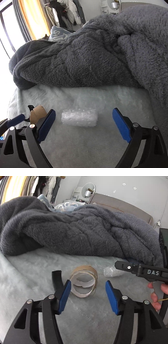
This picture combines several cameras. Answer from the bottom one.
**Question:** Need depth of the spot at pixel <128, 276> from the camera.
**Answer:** Its depth is about 9.0 inches.

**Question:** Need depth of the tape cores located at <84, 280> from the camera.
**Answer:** Its depth is about 6.9 inches.

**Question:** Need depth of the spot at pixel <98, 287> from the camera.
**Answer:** Its depth is about 6.6 inches.

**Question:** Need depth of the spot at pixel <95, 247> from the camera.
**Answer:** Its depth is about 10.0 inches.

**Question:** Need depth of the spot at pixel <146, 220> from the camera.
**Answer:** Its depth is about 45.2 inches.

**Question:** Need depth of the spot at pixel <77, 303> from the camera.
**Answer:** Its depth is about 4.9 inches.

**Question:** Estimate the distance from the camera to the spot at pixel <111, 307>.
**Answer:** Estimated at 5.0 inches.

